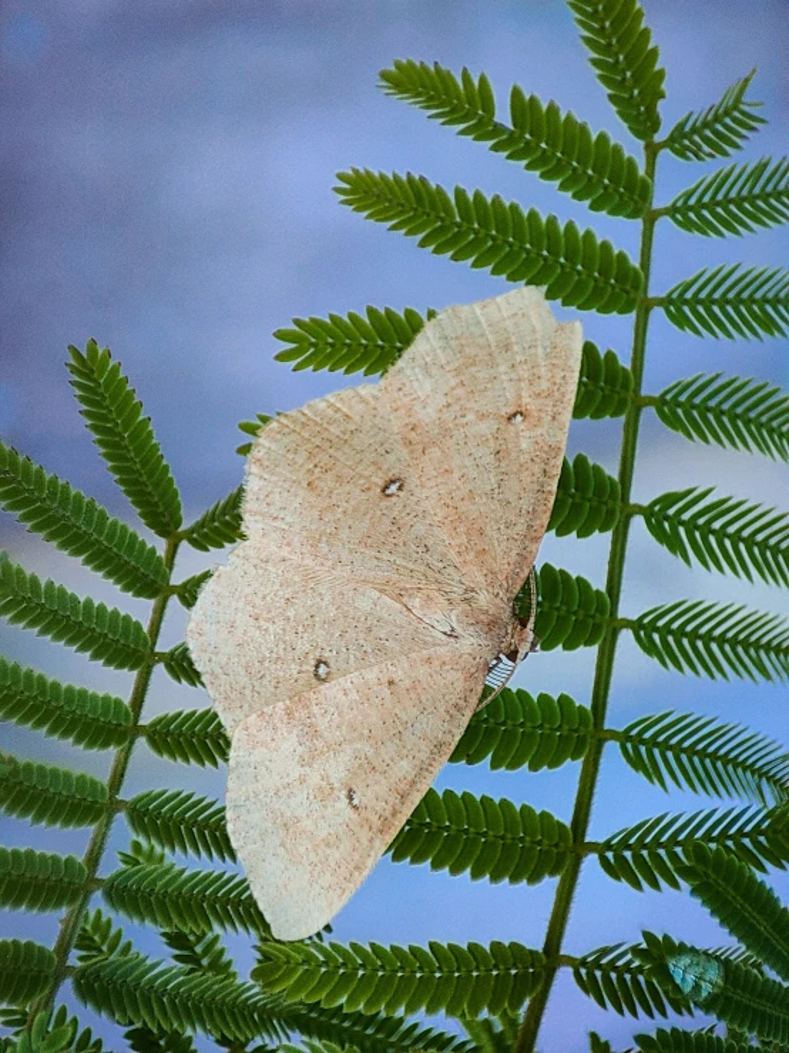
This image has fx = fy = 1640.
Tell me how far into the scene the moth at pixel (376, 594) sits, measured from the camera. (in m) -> 0.07 m.
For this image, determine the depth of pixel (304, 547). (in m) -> 0.07 m.
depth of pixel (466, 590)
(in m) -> 0.07 m.
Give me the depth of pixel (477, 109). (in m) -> 0.08 m.
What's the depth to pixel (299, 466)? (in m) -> 0.07 m.
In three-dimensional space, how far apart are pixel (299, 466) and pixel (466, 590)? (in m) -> 0.01 m.
